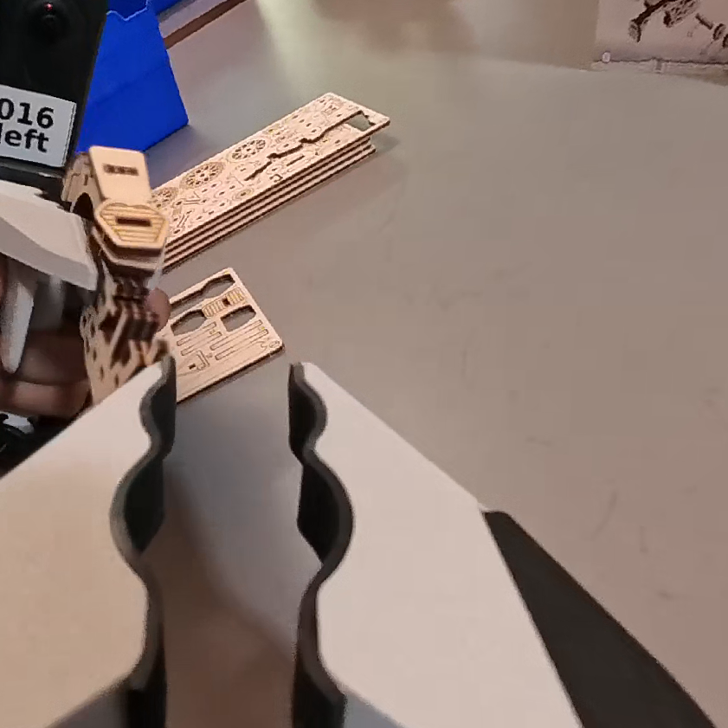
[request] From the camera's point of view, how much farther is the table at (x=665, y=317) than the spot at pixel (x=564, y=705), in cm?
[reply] approximately 20 centimetres
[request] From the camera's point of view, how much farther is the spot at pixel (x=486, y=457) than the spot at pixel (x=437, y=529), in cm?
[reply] approximately 15 centimetres
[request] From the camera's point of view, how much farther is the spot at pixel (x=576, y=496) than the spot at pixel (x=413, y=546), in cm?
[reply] approximately 14 centimetres
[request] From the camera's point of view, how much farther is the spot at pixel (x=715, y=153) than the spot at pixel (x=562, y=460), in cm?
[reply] approximately 11 centimetres
